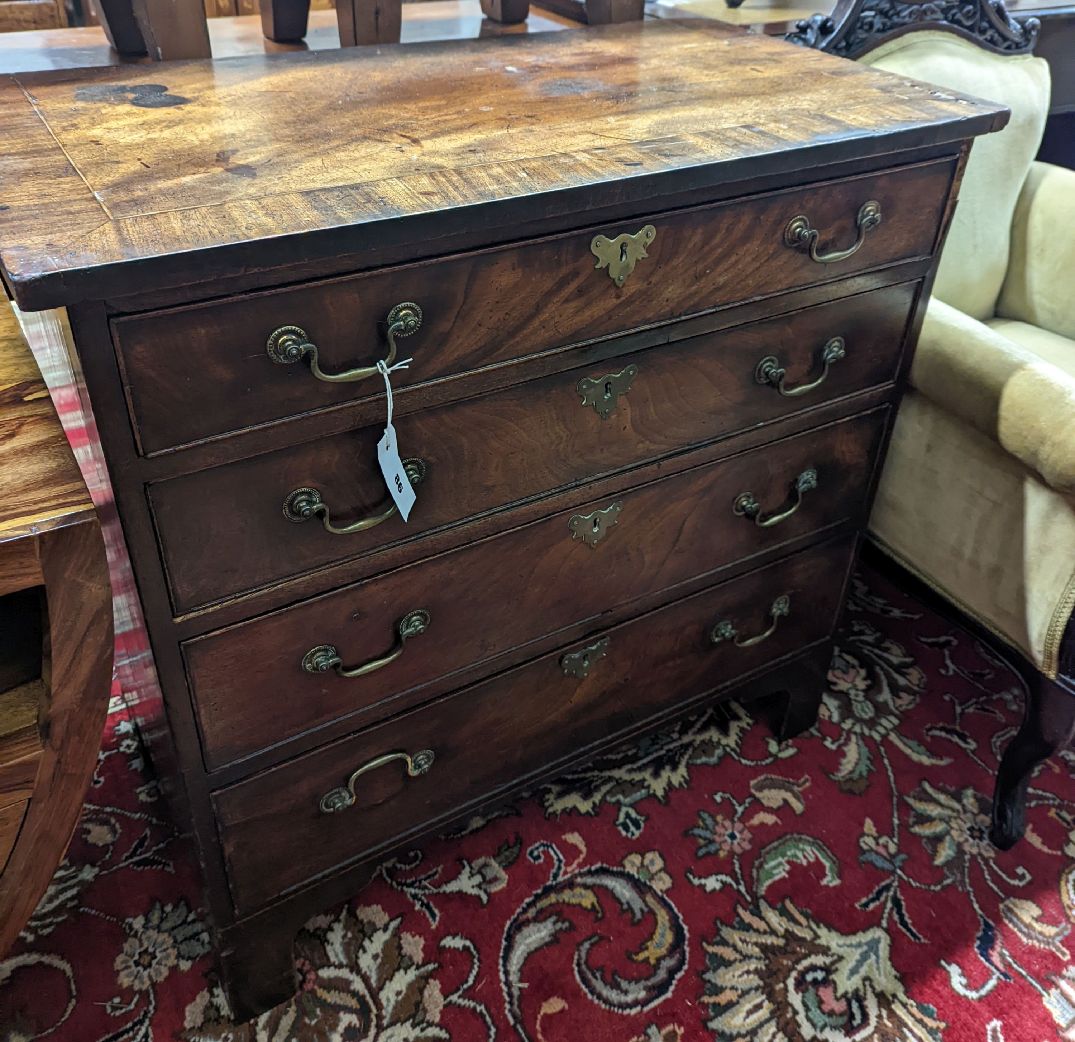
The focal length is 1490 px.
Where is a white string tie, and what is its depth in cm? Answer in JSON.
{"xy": [388, 382], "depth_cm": 114.7}
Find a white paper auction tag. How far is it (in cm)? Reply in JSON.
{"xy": [392, 453], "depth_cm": 116.9}
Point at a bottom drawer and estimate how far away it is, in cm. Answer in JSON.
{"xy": [514, 724], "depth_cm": 145.3}
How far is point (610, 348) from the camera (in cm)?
125.8
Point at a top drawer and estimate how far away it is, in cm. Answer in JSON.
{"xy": [505, 302], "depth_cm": 117.3}
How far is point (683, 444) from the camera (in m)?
1.38
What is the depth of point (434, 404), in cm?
118.4
